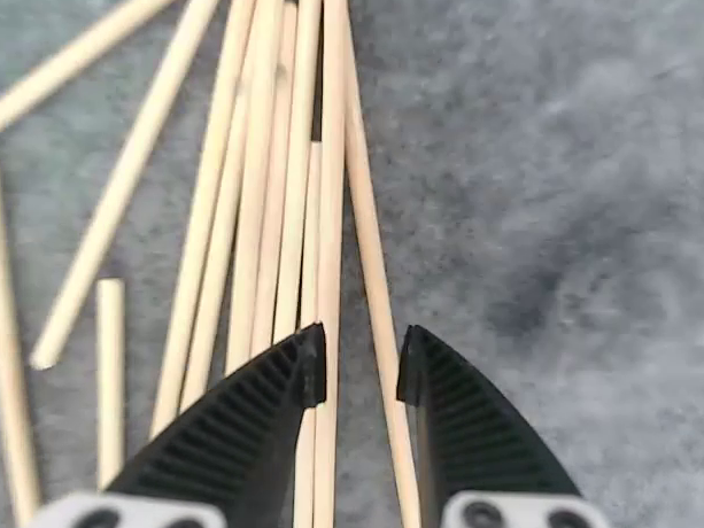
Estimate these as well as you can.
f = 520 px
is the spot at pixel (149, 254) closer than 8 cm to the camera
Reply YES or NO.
NO
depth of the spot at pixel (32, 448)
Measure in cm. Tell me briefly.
Roughly 15 cm.
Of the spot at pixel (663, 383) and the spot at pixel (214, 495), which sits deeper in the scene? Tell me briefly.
The spot at pixel (663, 383) sits farther back.
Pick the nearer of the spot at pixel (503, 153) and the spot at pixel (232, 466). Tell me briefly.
Closer: the spot at pixel (232, 466)
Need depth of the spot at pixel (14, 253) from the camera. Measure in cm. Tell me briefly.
That's 14 cm.
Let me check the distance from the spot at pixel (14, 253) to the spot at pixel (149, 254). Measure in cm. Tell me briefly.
Just about 4 cm.
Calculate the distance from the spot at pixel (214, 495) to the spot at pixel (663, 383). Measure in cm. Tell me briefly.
I get 13 cm.
